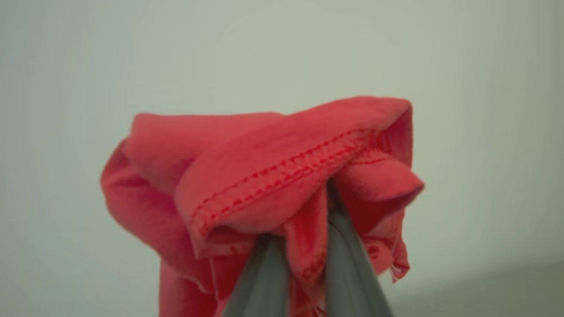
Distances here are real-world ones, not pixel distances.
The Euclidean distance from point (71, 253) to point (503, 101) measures 1.03 m.
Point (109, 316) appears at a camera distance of 0.56 m.
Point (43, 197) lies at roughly 0.50 m from the camera.
